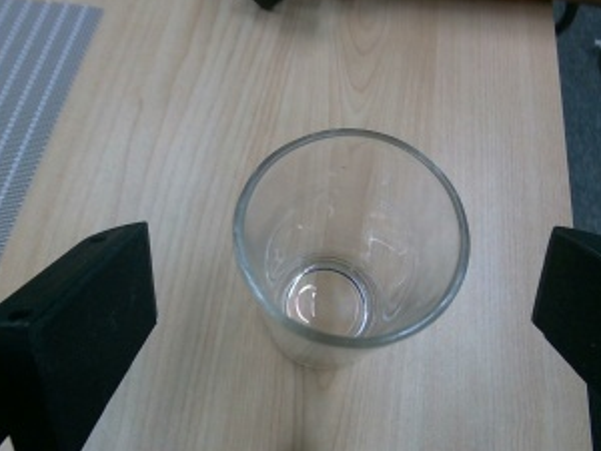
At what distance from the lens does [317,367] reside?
204 mm

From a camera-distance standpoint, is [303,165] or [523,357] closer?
[303,165]

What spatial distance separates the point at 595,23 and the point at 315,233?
124.8 cm

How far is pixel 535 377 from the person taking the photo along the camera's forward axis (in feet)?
0.676

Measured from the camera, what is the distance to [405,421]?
0.650 feet

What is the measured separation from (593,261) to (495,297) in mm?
151

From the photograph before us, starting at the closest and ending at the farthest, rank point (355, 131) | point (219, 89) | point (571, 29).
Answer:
point (355, 131), point (219, 89), point (571, 29)

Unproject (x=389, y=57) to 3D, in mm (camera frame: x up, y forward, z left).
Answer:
(108, 279, -57)

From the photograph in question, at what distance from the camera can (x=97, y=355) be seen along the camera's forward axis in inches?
2.95

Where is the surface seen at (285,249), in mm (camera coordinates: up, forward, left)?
(-10, 190, 6)

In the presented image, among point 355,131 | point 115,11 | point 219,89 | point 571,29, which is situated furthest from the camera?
point 571,29

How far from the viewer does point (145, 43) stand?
0.281 m

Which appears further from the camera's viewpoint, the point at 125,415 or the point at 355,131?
the point at 125,415

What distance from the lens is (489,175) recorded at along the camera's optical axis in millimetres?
247

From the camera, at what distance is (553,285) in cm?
9.1

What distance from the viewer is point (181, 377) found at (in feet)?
0.671

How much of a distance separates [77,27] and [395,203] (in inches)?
10.04

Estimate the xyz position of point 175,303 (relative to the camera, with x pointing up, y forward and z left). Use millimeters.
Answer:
(-39, 218, 63)

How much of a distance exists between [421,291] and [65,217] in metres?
0.192

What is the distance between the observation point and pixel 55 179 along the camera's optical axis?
0.798ft

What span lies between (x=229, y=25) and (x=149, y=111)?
81 mm

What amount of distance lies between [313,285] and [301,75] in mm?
135

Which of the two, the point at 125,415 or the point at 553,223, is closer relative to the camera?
the point at 125,415
